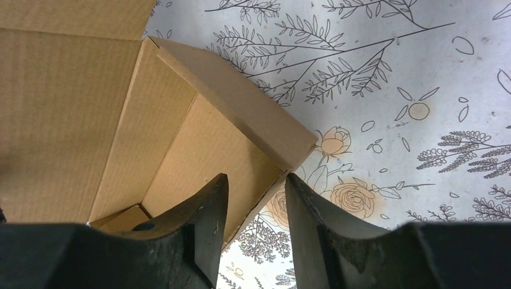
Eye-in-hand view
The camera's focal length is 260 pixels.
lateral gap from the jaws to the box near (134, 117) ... left by 79 mm
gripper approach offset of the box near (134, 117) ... 40 mm
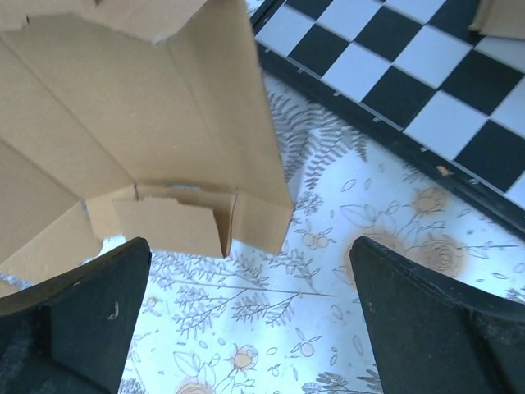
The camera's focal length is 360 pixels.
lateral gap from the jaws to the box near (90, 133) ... left by 109 mm
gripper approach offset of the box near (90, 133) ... 107 mm
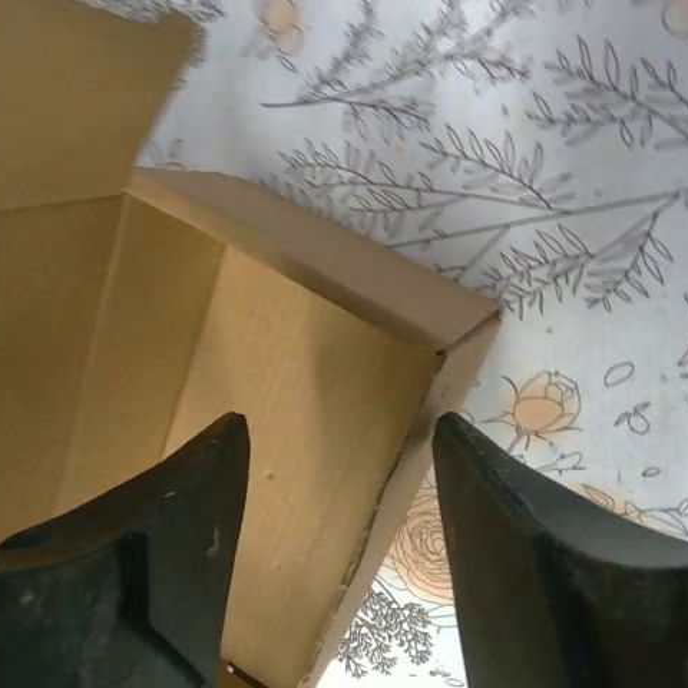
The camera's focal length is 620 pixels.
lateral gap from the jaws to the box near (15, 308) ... left by 69 mm
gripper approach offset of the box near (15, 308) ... 9 mm
